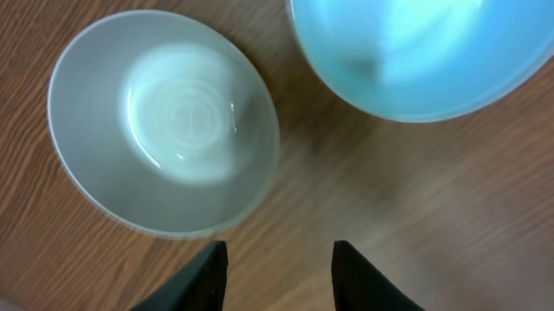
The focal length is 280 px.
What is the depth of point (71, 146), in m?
0.155
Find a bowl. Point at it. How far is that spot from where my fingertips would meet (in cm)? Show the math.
Where the fingertips would meet: at (273, 257), depth ≈ 9.5 cm
Bowl: at (164, 125), depth ≈ 18.8 cm
Ahead = object depth - fingertip depth = 18.8 - 9.5 = 9.3 cm
Right of the fingertips ≈ -7.3 cm
Down from the fingertips ≈ -5.4 cm
Total distance = sqrt(ahead^2 + right^2 + down^2) = sqrt(9.3^2 + (-7.3)^2 + (-5.4)^2) = 13.0 cm
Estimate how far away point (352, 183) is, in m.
0.195
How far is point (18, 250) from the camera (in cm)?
23.5
